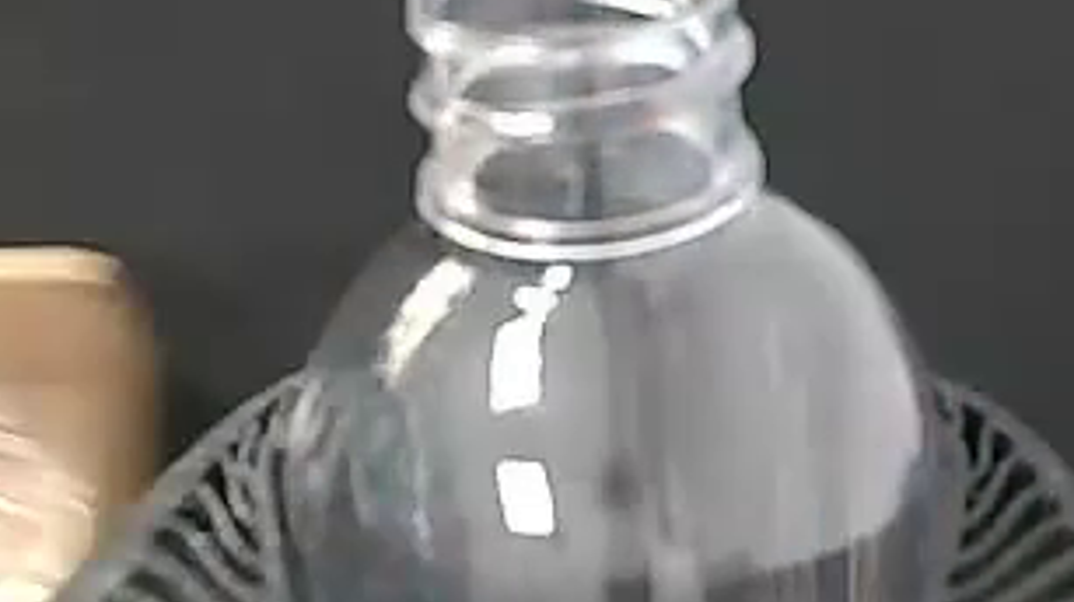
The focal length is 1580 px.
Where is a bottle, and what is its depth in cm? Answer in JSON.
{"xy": [624, 481], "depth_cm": 10.5}
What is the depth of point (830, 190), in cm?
39.0
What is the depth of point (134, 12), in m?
0.407
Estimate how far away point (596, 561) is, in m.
0.105
